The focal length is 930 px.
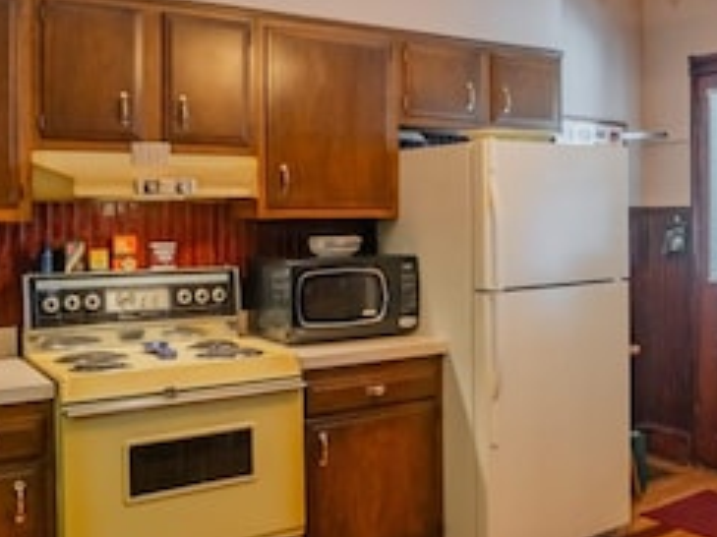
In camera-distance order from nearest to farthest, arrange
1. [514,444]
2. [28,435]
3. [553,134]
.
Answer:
[28,435] → [514,444] → [553,134]

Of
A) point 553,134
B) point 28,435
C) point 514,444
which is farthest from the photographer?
point 553,134

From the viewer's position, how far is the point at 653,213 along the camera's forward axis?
191 inches

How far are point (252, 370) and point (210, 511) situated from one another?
1.48 ft

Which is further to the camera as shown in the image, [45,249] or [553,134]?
[553,134]

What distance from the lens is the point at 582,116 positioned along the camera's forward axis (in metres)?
4.63

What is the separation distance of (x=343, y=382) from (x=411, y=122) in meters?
1.11

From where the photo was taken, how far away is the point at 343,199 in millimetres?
3678

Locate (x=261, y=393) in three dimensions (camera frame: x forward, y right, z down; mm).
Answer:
(3152, -293, 402)

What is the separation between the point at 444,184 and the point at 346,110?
0.50 meters

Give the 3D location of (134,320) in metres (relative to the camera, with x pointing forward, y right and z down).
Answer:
(3.54, -0.77, 0.18)

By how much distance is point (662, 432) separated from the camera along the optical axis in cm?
489

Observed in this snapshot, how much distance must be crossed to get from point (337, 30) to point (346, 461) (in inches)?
64.1

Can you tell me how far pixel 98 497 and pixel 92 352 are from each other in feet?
1.68

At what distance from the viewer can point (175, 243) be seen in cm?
367

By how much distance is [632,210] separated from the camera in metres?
4.92

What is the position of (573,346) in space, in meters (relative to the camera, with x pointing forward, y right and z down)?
(3.55, 0.85, 0.30)

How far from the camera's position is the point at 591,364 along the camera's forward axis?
3610 mm

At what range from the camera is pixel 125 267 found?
356 cm

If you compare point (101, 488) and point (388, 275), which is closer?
point (101, 488)

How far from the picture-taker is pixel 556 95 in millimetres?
4188

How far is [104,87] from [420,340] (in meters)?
1.42

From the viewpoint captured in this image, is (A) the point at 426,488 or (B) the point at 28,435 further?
(A) the point at 426,488
